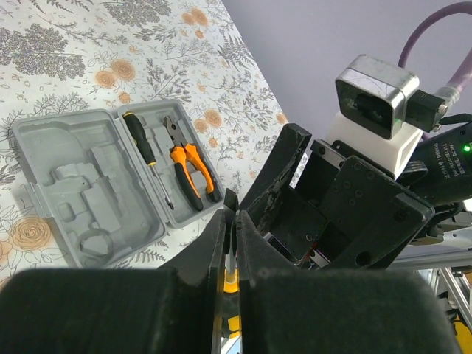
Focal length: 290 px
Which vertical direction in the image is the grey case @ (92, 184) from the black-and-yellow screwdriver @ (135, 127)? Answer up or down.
Down

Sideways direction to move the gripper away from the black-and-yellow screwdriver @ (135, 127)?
Right

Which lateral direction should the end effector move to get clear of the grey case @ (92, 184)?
Right

